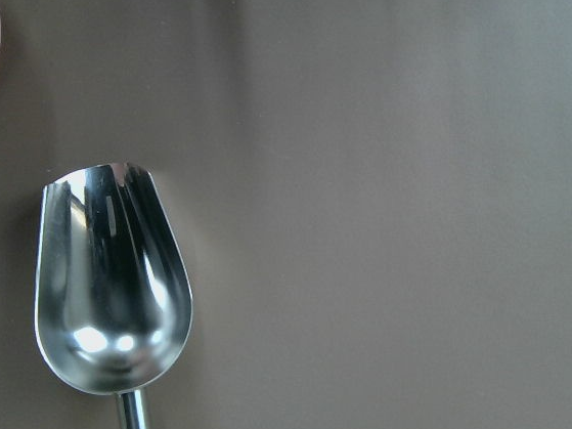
Estimate, in the real 3D scene, the distance from the spot at (121, 322) to the metal scoop seen at (112, 285). No need to be exact. Answer: Best guess: 25 mm.
How far away does the spot at (108, 336) sit from the point where this was shot? No need to be exact. Answer: The depth is 303 mm.
Depth of the metal scoop seen at (112, 285) from the viewer? No need to be exact. Answer: 304 mm.
Estimate depth: the spot at (121, 322). No need to be exact. Answer: I'd say 304 mm.
Distance between the spot at (27, 213) and the spot at (181, 134) please
No need to be exact. Answer: Roughly 119 mm in a straight line.
